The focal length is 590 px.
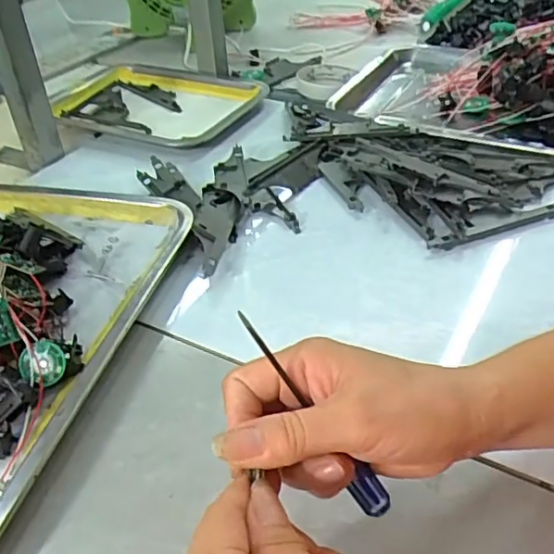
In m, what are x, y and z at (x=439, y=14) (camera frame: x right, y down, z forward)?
(0.264, -0.427, 0.954)

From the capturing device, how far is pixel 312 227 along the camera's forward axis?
521 millimetres

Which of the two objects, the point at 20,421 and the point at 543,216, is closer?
the point at 20,421

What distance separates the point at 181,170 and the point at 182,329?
0.745ft

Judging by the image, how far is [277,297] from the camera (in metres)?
0.445

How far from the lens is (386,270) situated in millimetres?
466

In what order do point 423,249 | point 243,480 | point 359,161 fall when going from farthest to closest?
point 359,161 > point 423,249 > point 243,480

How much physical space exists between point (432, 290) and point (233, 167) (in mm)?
243

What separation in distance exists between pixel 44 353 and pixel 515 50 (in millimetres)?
547

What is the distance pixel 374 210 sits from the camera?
0.528 meters

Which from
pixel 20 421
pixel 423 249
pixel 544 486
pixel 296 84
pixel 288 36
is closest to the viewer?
pixel 544 486

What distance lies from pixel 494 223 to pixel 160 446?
324 millimetres

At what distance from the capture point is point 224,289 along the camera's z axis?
45.8 cm

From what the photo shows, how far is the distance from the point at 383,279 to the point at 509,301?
9.3cm

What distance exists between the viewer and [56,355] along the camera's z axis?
1.246 feet

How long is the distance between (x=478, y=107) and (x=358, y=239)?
0.955ft

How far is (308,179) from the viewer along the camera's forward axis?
0.578 metres

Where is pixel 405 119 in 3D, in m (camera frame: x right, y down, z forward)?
(0.149, -0.183, 0.683)

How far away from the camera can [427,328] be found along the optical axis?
414 millimetres

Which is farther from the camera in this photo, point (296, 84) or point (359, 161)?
point (296, 84)

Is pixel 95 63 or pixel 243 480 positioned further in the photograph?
pixel 95 63

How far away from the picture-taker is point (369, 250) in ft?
1.598

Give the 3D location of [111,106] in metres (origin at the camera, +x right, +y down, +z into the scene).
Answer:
(-0.208, -0.215, 0.738)
